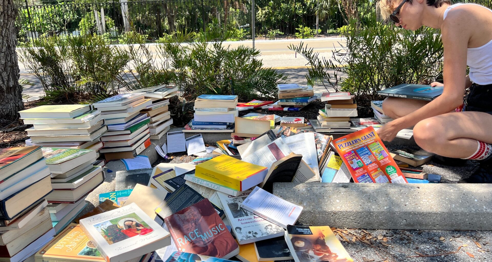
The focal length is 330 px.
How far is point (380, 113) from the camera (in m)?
3.408
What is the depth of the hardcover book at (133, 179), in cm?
251.2
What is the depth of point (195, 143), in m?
3.496
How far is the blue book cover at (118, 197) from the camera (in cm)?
234.8
